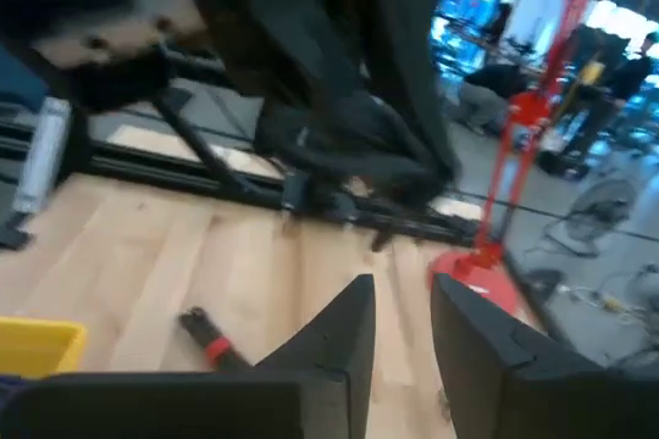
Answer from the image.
### If the gripper moves 400 mm in the direction it points, is it still short of the red strap at [219, 346], or not? True or false?
False.

### In a straight line, how far is the yellow basket at [32, 348] from the fingertips? (in mm)
Roughly 349 mm.

### Would a move to the left bring the gripper in line with the red strap at [219, 346]? True or false?
True.

